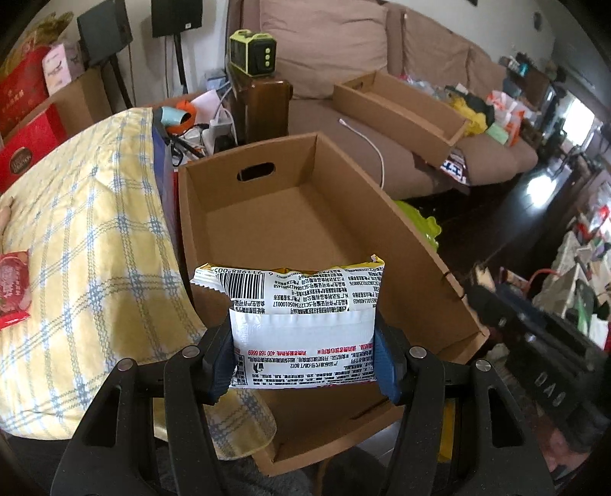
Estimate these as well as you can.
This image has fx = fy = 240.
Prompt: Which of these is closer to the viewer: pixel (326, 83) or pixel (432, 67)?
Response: pixel (326, 83)

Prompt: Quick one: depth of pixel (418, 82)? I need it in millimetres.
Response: 642 millimeters

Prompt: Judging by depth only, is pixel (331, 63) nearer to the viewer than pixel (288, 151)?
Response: no

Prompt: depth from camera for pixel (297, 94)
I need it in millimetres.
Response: 645 millimeters

